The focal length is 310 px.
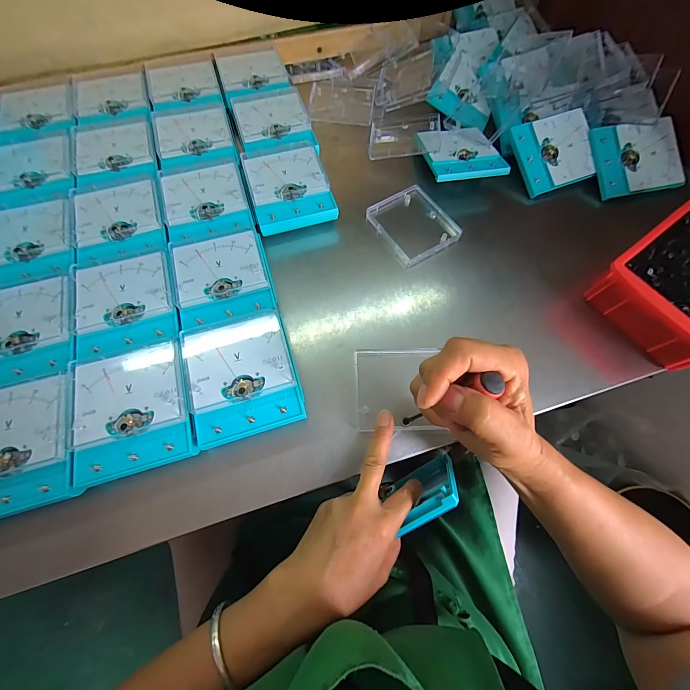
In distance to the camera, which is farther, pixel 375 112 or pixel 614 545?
pixel 375 112

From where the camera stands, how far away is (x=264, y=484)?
0.30 metres

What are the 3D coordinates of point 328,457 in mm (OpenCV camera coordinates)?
(-16, 111, 307)

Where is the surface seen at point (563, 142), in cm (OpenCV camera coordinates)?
(29.7, -27.6, 42.5)

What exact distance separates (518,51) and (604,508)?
2.073 feet

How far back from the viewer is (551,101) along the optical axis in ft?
1.41

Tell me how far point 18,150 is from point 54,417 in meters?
0.37

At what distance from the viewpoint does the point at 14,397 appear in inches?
11.26

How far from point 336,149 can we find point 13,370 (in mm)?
466

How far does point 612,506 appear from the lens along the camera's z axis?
227mm

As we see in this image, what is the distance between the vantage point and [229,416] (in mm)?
288

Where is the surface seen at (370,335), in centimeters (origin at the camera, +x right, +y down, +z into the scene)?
(2.9, -1.1, 35.2)

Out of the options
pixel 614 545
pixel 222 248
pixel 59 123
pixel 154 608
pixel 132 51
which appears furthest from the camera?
pixel 154 608

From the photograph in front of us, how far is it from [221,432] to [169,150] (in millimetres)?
377

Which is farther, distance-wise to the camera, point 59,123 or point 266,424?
point 59,123

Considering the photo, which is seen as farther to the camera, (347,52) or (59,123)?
(347,52)

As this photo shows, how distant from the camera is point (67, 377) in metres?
0.29

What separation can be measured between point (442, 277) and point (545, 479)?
0.779 ft

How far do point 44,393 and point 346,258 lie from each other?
337 millimetres

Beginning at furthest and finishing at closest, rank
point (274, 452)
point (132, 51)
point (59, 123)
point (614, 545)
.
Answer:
point (132, 51)
point (59, 123)
point (274, 452)
point (614, 545)

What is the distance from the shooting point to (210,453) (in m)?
0.30

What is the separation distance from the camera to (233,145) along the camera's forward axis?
41.5cm

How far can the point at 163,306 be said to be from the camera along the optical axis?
1.064 ft
